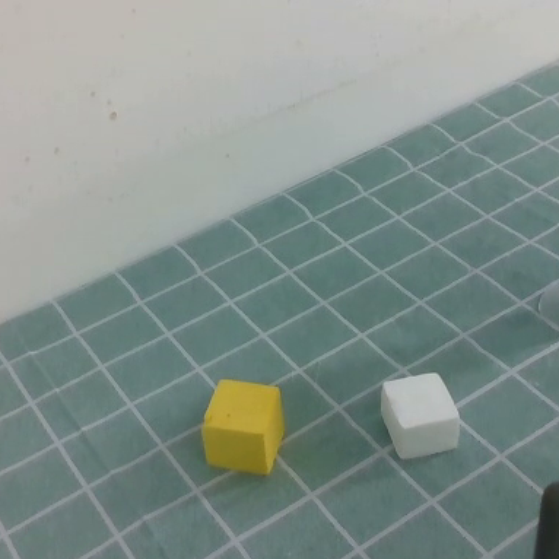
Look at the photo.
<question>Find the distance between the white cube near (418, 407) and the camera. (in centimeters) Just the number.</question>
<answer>48</answer>
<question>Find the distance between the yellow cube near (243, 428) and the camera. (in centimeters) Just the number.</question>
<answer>48</answer>
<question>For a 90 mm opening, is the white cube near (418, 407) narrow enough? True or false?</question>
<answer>True</answer>
